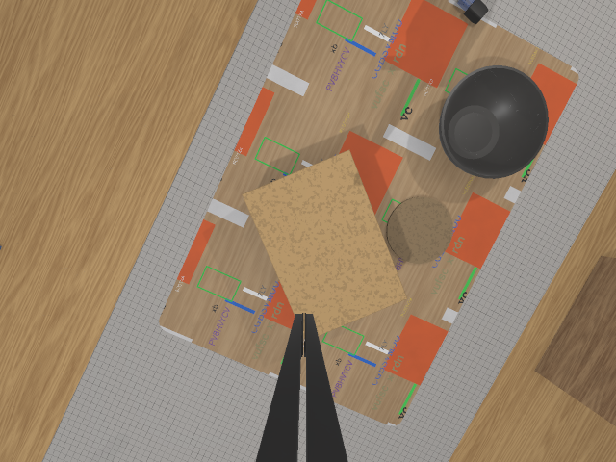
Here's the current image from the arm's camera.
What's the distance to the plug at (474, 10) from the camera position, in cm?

Approximately 32.8 cm.

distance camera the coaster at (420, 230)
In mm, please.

Close to 358 mm.

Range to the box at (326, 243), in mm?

Roughly 293 mm from the viewpoint.

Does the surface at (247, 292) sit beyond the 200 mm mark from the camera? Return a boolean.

True

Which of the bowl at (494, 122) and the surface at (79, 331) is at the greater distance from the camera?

The surface at (79, 331) is more distant.

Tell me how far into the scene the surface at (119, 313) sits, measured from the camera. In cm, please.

35.6 cm.

